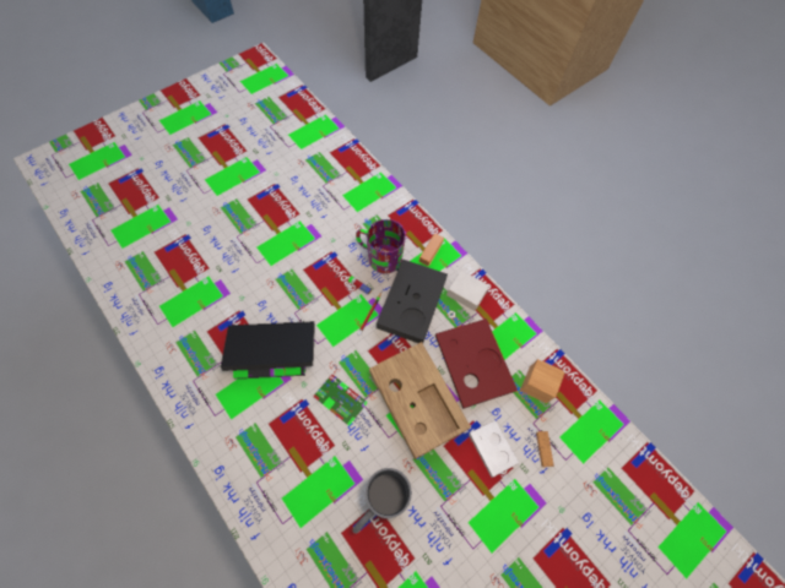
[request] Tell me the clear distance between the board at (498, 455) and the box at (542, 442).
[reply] ~4.1 cm
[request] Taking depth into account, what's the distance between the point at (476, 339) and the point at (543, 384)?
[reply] ~14.5 cm
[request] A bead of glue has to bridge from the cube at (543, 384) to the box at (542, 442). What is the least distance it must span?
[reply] ~5.1 cm
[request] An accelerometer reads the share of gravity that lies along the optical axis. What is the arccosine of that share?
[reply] ~25°
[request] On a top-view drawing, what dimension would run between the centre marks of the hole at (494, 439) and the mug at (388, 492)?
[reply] ~20.6 cm
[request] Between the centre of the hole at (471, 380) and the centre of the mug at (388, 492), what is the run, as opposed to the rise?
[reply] ~24.5 cm
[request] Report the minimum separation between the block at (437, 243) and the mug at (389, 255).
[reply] ~3.4 cm
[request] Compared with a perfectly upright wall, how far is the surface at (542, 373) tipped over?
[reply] ~90°
